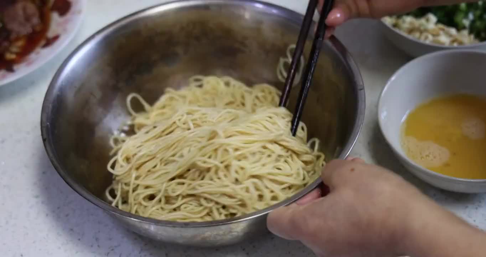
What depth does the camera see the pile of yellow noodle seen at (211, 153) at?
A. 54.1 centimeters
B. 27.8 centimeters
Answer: A
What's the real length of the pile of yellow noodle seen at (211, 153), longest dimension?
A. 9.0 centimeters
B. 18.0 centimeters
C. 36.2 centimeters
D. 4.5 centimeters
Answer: B
